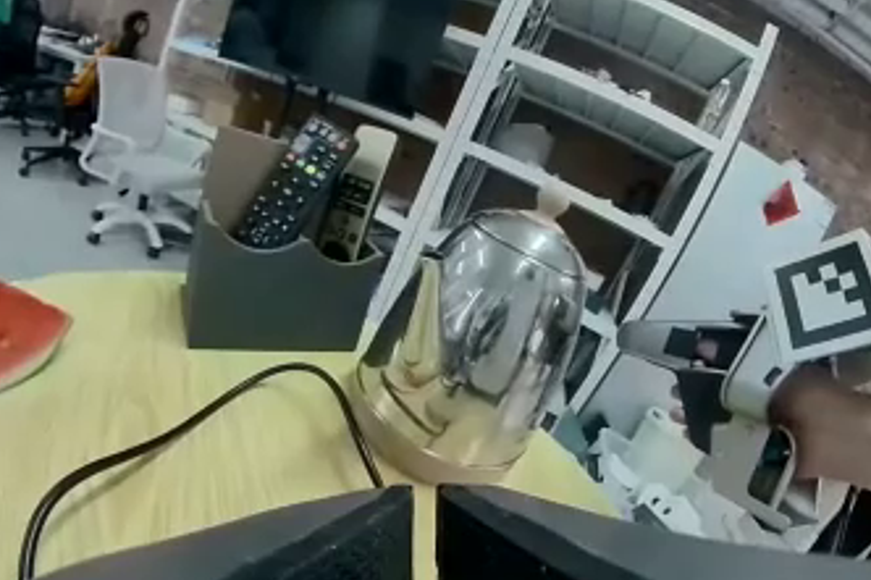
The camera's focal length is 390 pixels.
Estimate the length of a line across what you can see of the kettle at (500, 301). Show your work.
Real size ≈ 22.4 cm
Endpoints: (404, 469), (560, 199)
Size in the image = sqrt((560 - 404)^2 + (469 - 199)^2) = 312 px
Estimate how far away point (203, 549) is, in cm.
7.2
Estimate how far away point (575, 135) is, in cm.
198.6
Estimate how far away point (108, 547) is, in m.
0.14
